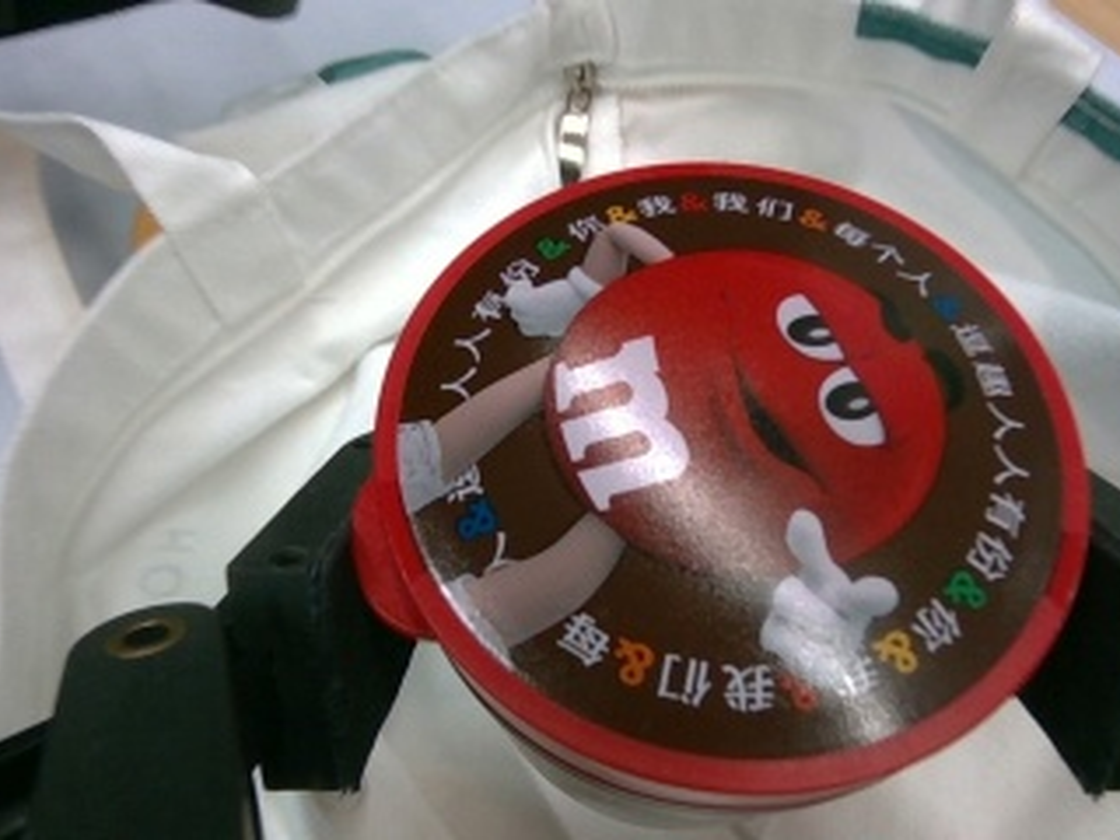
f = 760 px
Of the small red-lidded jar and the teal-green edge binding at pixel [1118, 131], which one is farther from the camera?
The teal-green edge binding.
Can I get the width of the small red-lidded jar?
6.9 centimeters.
